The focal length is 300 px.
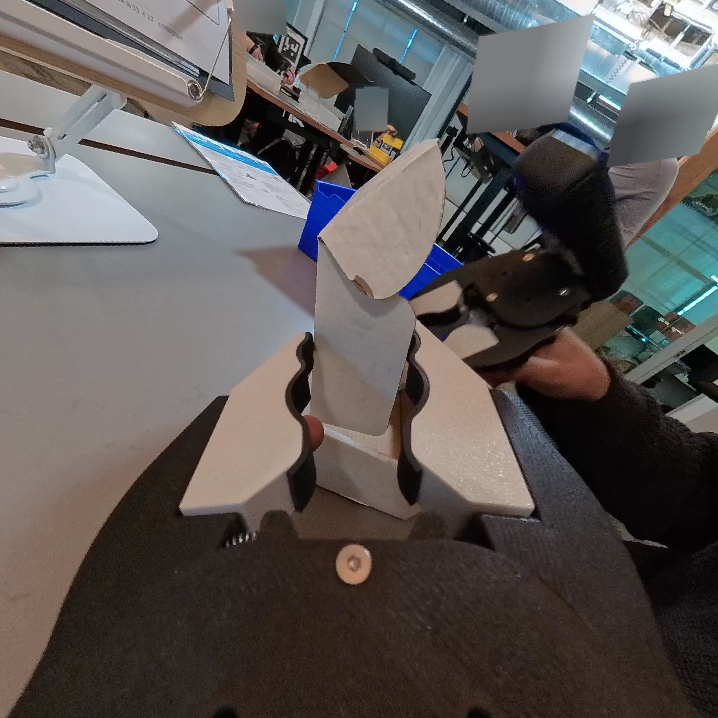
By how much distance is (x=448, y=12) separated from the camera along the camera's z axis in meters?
4.678

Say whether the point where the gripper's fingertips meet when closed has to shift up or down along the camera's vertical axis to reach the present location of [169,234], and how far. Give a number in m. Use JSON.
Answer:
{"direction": "up", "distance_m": 0.122}

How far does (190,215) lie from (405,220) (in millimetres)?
387

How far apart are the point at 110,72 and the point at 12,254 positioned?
140 millimetres

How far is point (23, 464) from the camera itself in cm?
13.9

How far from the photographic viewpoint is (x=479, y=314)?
0.234 metres

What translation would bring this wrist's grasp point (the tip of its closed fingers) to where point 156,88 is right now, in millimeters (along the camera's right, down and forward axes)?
(-141, -174, 57)

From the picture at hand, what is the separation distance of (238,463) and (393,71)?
6625mm

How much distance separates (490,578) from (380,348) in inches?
3.46

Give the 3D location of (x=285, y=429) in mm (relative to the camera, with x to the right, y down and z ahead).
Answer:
(-20, 19, 80)

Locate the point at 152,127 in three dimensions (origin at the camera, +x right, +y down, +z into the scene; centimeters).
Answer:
(-36.2, -40.6, 52.8)

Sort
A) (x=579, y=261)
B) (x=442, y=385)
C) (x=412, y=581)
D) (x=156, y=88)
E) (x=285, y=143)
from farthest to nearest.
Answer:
(x=285, y=143)
(x=156, y=88)
(x=579, y=261)
(x=442, y=385)
(x=412, y=581)

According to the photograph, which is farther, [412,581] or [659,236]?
[659,236]

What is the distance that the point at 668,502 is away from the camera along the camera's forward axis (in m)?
0.322

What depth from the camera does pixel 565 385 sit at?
0.805 feet

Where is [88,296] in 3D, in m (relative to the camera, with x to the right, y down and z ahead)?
(-0.198, -0.046, 0.221)

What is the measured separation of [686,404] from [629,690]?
11.089 feet

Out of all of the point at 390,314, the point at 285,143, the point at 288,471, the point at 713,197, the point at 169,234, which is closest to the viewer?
the point at 288,471

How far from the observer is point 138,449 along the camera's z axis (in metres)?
0.168

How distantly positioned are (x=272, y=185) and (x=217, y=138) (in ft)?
7.014

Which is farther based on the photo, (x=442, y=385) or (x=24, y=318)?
(x=24, y=318)

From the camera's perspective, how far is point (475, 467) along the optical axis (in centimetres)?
7.1

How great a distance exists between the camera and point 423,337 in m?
0.121

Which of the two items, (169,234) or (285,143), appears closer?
(169,234)

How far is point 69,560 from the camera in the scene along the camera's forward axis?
0.126 metres

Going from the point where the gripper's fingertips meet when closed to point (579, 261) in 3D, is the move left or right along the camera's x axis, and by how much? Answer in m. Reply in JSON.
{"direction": "right", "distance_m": 0.130}

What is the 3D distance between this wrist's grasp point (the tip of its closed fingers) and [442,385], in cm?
6.6
